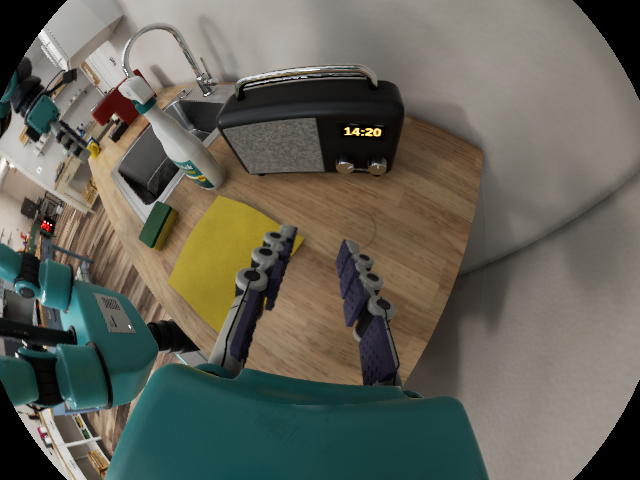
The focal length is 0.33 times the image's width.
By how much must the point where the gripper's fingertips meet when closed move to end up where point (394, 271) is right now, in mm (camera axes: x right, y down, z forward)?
(109, 33, 138)

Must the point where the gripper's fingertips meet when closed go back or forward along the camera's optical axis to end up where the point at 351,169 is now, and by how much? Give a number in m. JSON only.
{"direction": "forward", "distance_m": 0.139}

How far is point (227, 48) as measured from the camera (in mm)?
404

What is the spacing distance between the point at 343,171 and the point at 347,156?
0.02 metres

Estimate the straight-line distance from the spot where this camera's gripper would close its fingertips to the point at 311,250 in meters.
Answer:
0.16

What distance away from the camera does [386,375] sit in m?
0.06

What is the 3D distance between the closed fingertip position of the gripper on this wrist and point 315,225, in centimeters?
17.9

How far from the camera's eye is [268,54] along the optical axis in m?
0.40

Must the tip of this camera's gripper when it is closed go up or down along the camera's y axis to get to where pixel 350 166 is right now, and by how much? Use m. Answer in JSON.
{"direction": "up", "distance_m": 0.116}

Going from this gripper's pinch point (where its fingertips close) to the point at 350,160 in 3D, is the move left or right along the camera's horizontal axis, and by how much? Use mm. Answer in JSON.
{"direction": "right", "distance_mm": 45}

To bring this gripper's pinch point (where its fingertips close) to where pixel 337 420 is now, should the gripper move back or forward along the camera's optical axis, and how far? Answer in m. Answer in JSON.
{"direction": "back", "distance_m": 0.118}

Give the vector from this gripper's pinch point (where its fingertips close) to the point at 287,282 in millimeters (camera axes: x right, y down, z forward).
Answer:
(-45, 50, 152)

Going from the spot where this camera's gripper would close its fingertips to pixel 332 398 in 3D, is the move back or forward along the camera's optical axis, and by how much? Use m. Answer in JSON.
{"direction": "back", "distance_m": 0.110}

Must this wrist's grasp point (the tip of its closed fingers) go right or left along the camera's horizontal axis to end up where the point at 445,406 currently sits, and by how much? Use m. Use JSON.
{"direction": "right", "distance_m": 0.035}

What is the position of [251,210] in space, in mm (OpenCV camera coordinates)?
(-116, -50, 342)

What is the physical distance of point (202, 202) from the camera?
1.223ft

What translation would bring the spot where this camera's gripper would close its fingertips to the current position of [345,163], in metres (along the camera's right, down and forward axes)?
(0.038, -0.118, 0.128)

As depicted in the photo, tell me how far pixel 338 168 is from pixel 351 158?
0.078 feet

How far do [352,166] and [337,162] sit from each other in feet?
0.07

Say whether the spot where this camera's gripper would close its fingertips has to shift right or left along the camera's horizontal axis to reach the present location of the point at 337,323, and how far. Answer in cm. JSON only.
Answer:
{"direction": "right", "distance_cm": 2.6}
